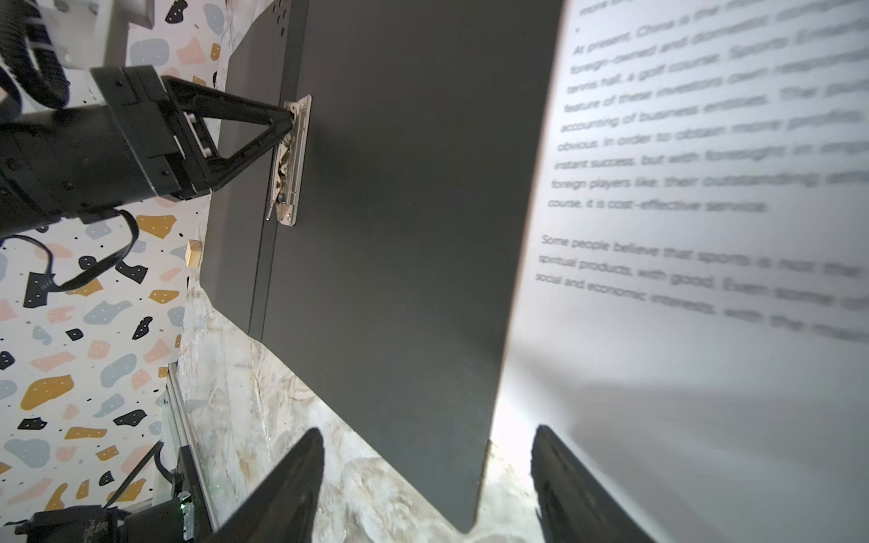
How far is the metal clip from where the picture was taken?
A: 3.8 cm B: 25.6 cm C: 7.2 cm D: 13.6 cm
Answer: B
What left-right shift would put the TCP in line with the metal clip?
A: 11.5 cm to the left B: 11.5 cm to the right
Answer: A
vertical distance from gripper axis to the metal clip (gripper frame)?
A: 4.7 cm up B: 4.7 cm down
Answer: A
